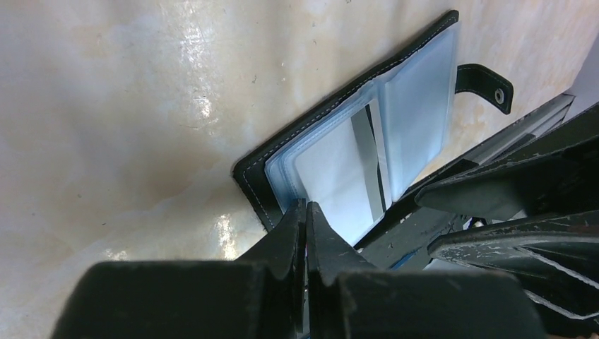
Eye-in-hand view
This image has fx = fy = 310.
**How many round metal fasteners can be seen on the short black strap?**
Just one

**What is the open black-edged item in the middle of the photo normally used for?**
Holding cards

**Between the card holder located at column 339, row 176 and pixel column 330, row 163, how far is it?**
Approx. 12 millimetres.

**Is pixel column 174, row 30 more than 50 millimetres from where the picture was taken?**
Yes.

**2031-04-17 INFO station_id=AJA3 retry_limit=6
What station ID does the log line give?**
The station ID is AJA3.

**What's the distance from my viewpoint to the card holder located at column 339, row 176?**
Approx. 158 millimetres.

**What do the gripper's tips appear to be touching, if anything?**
The tips appear to be at the near edge of the clear plastic sleeves.

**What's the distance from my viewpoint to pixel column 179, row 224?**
Approx. 117 millimetres.

